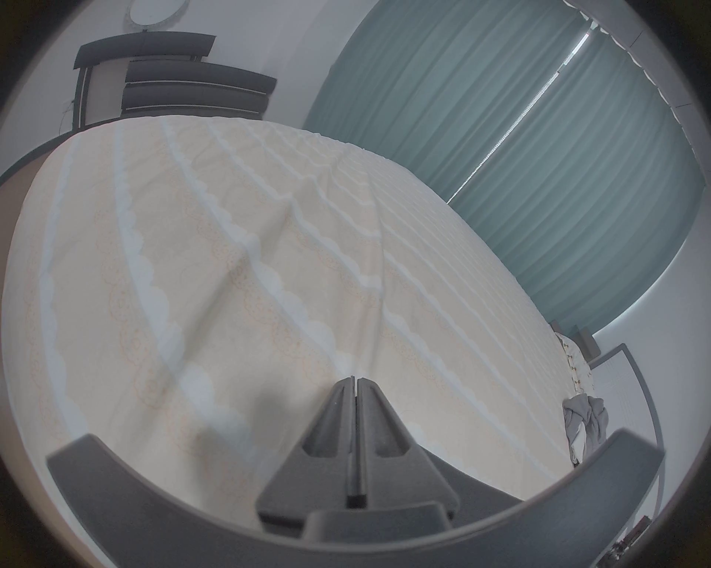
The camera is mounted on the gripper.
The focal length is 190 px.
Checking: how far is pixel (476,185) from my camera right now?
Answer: Roughly 1.163 metres from the viewpoint.
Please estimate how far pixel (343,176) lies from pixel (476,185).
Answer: Best guess: 1.326 metres.
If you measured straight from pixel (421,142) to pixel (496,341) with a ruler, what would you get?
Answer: Approximately 1.600 metres.
